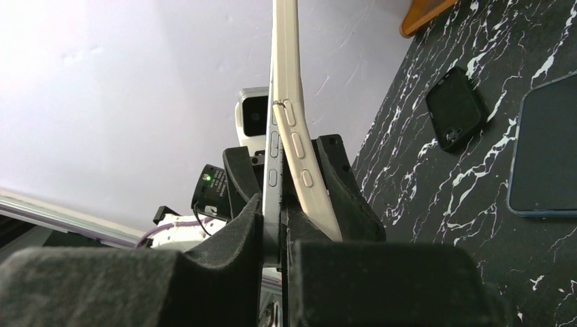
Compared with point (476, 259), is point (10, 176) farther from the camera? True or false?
True

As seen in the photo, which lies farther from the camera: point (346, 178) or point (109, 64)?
Point (109, 64)

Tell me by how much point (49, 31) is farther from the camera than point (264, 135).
About 364 mm

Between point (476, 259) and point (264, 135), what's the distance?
About 276 mm

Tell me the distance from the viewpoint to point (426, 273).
About 32 mm

